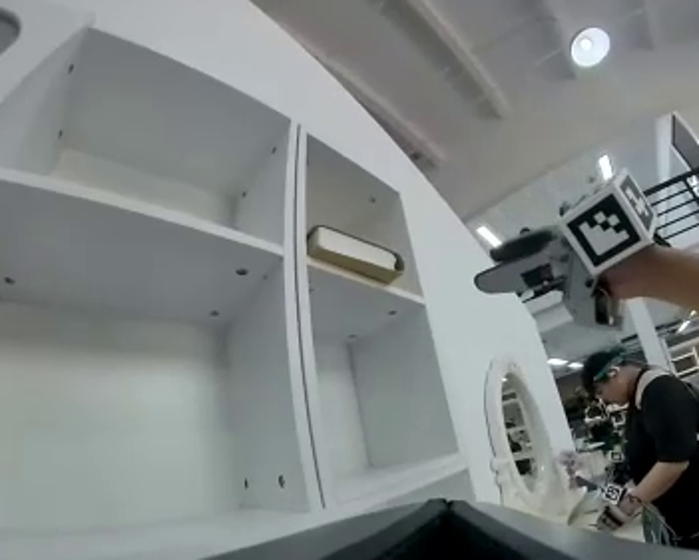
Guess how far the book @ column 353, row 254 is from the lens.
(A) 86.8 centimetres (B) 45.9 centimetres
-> (B) 45.9 centimetres
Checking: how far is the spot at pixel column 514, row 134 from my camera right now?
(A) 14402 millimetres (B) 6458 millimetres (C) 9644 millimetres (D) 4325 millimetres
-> (D) 4325 millimetres
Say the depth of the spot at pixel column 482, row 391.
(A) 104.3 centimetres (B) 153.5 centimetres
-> (A) 104.3 centimetres
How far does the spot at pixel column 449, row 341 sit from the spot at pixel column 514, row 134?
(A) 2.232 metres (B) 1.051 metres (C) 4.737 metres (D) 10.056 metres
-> (C) 4.737 metres
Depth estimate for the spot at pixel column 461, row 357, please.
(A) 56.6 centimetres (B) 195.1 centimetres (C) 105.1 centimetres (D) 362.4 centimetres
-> (C) 105.1 centimetres
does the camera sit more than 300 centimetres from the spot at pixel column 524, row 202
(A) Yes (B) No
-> (A) Yes
